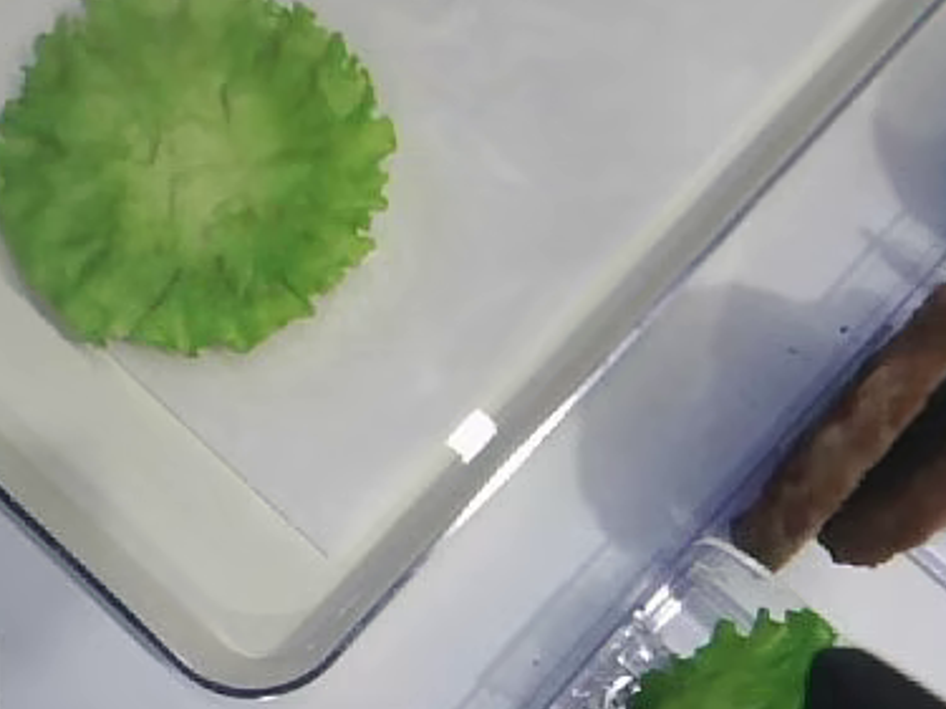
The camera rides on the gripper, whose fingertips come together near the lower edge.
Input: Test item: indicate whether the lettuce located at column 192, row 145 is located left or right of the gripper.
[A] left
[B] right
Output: [A]
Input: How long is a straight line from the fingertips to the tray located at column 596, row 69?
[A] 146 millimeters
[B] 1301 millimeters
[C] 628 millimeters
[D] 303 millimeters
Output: [D]
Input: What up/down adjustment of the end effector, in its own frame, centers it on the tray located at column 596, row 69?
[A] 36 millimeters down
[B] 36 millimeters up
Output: [B]
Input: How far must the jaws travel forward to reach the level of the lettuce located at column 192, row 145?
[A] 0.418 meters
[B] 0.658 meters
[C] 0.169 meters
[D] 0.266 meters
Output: [D]
